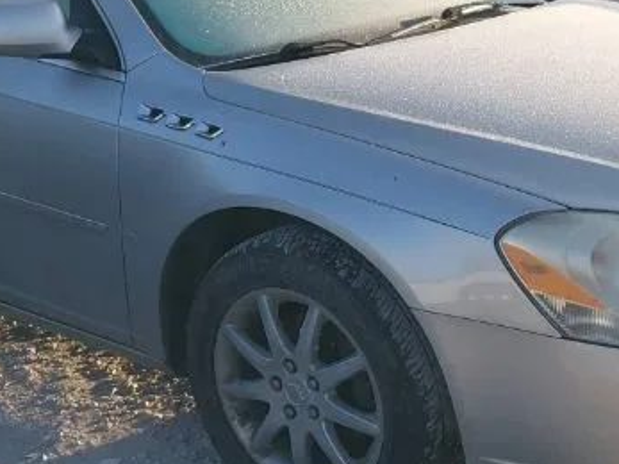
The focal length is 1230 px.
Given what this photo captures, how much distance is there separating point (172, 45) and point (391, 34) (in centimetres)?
65

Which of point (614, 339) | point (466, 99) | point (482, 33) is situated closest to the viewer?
point (614, 339)

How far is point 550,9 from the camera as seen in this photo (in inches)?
156

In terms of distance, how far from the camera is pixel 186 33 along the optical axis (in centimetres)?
326

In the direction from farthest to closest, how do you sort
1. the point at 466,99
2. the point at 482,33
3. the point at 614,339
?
1. the point at 482,33
2. the point at 466,99
3. the point at 614,339

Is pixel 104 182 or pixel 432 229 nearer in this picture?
pixel 432 229

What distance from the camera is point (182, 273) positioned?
3233 mm

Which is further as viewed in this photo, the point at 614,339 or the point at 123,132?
the point at 123,132

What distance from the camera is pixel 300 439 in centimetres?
302

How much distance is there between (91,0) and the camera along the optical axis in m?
3.34

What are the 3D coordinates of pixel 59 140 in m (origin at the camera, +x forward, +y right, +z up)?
(3.33, -0.68, 0.25)

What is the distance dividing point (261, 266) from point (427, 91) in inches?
23.1

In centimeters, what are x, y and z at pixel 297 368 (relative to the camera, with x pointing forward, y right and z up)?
(296, -3, -33)

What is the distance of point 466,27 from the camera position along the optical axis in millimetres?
3620

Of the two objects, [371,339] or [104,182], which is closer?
[371,339]

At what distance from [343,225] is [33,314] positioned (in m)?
1.31

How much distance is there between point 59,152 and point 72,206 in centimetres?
15

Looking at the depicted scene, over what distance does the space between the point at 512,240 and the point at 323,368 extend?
23.7 inches

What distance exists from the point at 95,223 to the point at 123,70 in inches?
16.6

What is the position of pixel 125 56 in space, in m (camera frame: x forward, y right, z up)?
(3.24, -0.49, 0.46)

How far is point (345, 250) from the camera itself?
112 inches

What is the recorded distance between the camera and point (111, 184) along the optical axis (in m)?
3.23

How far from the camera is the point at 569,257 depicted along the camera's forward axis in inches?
99.7
